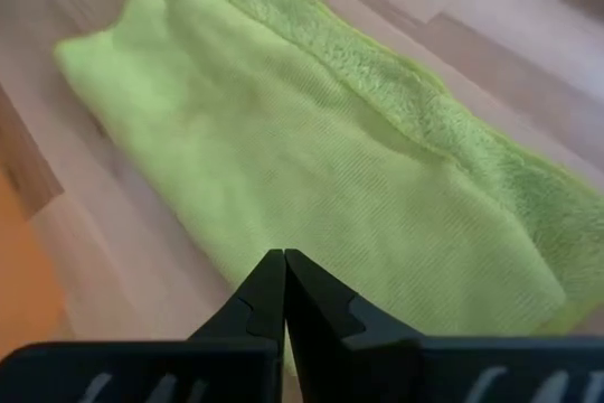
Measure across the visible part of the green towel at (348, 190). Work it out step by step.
Real span ~ 32.6 cm
Opposite edges: (102, 31), (566, 331)
Apparent span = sqrt((566 - 102)**2 + (331 - 31)**2) = 553 px
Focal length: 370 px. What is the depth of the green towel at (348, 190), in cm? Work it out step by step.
Distance from the camera = focal length * real span / apparent span = 370 * 32.6 / 553 = 21.8 cm
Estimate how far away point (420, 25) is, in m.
0.221
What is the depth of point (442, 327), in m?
0.166
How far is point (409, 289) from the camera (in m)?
0.174
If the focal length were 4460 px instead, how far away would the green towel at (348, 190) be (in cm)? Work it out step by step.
Distance from the camera = focal length * real span / apparent span = 4460 * 32.6 / 553 = 262.9 cm
